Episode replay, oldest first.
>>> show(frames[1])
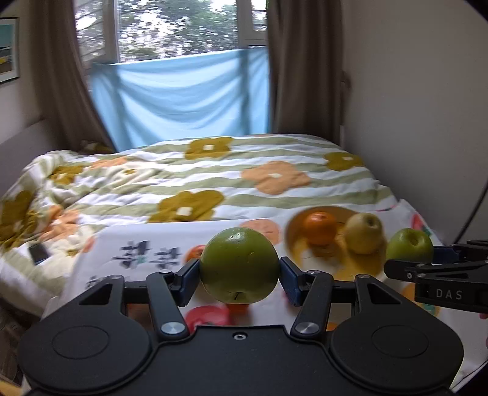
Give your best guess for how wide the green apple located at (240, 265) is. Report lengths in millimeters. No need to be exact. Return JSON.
{"result_mm": 48}
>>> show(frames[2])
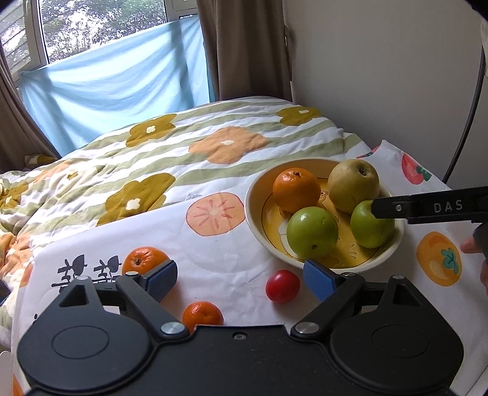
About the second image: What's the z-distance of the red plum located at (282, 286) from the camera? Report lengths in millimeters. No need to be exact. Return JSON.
{"result_mm": 203}
